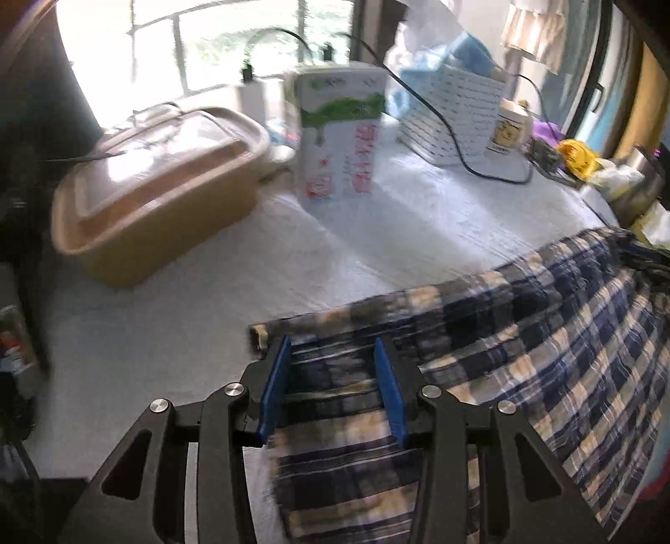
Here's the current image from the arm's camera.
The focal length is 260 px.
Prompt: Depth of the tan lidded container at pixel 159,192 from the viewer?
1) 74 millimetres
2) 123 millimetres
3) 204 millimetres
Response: 2)

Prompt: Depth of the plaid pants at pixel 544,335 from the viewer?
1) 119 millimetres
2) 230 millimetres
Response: 1)

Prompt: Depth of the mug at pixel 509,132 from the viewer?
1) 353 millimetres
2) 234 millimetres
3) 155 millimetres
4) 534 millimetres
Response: 2)

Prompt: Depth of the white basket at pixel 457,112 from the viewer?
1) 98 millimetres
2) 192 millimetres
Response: 2)

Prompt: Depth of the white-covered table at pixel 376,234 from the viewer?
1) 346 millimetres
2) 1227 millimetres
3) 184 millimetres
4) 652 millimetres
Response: 3)

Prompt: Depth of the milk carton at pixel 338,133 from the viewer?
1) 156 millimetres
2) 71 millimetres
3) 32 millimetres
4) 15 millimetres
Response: 1)

